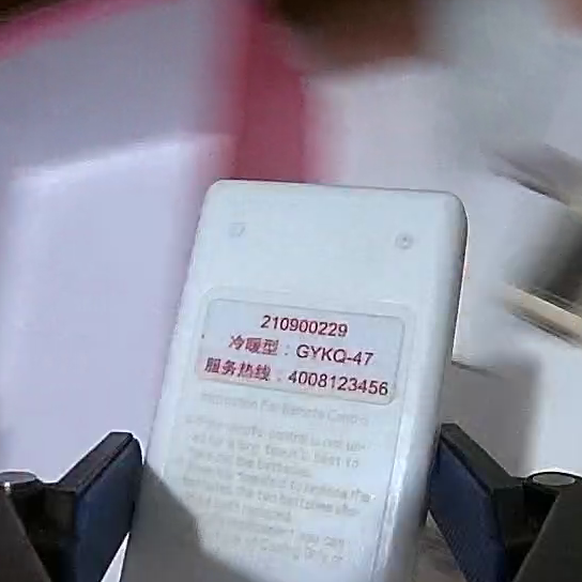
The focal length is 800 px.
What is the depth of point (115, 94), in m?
0.398
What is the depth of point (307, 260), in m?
0.136
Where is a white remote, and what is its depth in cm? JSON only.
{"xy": [278, 523], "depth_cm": 12.3}
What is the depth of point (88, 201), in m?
0.439
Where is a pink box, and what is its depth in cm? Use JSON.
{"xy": [16, 243], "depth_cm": 45.2}
